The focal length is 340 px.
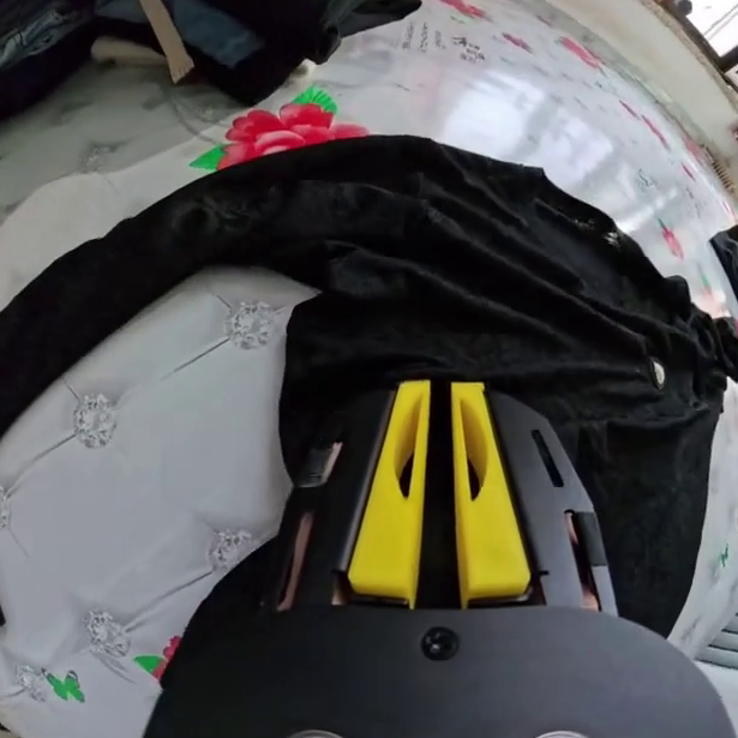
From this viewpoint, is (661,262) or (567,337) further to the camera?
(661,262)

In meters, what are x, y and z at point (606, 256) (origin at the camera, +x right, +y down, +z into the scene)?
(0.321, -0.164, 0.374)

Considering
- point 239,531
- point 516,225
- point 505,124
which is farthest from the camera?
point 505,124

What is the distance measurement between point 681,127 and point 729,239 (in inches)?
49.04

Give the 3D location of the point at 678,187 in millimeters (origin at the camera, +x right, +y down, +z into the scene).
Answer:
(908, -589, 649)

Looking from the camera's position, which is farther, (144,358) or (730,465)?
(730,465)

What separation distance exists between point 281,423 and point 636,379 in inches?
15.48

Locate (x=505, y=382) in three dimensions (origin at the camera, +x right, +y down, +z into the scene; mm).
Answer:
(118, 11, 275)

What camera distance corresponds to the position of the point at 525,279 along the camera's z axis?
30.0cm

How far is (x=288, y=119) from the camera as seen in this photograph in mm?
317

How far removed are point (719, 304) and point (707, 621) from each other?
72.8cm

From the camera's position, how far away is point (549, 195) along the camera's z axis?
0.370m

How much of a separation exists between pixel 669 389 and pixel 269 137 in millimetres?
583

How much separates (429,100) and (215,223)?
1.193 ft

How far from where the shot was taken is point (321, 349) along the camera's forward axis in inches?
10.08

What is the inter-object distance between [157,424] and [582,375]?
0.377 meters

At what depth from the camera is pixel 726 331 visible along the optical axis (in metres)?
0.378

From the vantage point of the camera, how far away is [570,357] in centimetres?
30.2

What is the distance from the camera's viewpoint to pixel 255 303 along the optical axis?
10.08 inches

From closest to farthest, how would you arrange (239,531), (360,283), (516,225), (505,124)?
(239,531) → (360,283) → (516,225) → (505,124)

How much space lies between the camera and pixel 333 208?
266 millimetres

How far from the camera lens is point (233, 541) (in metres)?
0.207
